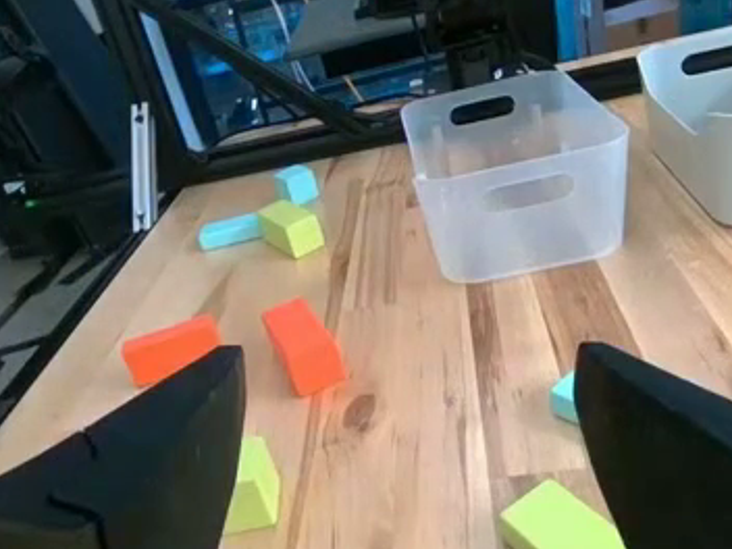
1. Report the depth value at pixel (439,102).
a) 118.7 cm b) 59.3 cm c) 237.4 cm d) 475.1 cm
b
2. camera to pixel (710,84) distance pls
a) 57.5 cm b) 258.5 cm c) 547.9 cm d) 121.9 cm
a
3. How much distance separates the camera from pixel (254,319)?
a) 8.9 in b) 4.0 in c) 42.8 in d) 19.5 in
d
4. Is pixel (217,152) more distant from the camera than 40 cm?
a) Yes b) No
a
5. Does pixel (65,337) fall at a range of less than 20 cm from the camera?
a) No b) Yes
a
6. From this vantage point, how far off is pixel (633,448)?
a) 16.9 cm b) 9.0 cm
b
